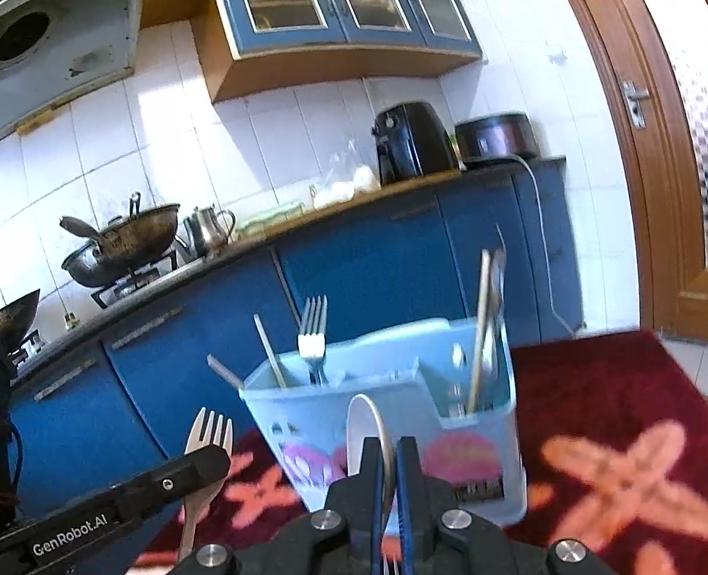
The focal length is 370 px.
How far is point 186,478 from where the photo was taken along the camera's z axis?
14.1 cm

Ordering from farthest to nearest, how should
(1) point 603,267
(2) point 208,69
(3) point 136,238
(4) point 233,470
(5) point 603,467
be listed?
(1) point 603,267 → (2) point 208,69 → (3) point 136,238 → (4) point 233,470 → (5) point 603,467

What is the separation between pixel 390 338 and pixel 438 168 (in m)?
1.041

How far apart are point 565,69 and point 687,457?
4.945 ft

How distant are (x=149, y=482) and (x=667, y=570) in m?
0.287

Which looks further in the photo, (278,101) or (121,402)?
(278,101)

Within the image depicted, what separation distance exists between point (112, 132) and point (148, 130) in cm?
12.8

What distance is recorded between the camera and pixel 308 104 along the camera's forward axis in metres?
1.307

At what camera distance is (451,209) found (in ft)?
3.247

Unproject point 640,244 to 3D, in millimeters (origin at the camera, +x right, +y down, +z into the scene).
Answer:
(1112, -230, 1137)

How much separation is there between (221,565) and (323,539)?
0.076ft

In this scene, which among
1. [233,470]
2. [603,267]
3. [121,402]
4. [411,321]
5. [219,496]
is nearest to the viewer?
[219,496]

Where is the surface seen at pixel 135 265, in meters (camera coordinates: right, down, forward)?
(-0.507, -0.071, 0.755)

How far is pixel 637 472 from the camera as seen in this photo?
0.644ft

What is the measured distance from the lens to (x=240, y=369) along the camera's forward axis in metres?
0.699

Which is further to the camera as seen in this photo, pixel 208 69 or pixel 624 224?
pixel 624 224

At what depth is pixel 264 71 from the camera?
1029mm

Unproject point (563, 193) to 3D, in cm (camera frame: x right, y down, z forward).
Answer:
(85.3, -43.0, 133.9)

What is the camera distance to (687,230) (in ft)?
3.116

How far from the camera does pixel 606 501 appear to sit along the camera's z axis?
188 mm

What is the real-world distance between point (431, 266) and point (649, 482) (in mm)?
798

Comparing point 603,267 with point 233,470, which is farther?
point 603,267

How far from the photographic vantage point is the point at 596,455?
0.235 m
